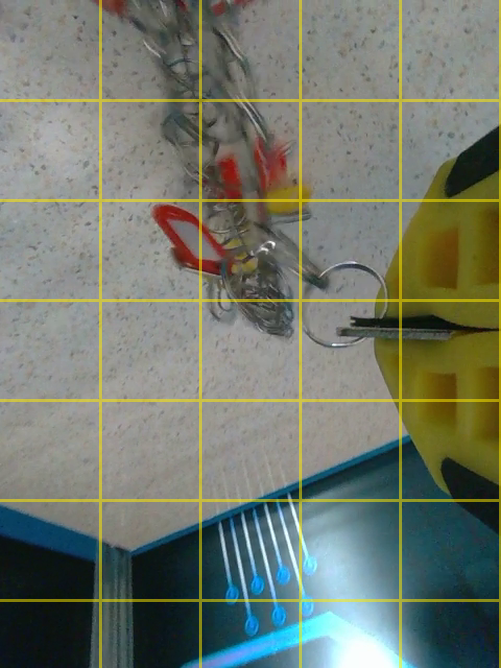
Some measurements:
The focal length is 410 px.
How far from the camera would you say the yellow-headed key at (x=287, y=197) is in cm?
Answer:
around 24.7 centimetres
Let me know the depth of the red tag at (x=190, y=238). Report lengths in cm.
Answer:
around 25.0 centimetres
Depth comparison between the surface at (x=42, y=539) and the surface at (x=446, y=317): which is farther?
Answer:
the surface at (x=42, y=539)
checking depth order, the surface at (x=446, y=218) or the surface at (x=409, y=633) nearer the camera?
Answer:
the surface at (x=446, y=218)
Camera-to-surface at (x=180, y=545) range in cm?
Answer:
around 58.7 centimetres
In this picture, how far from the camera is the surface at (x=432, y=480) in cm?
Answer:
around 50.5 centimetres
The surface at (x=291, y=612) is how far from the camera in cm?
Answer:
around 48.1 centimetres
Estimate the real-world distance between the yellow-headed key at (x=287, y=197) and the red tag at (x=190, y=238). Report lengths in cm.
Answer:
around 6.4 centimetres
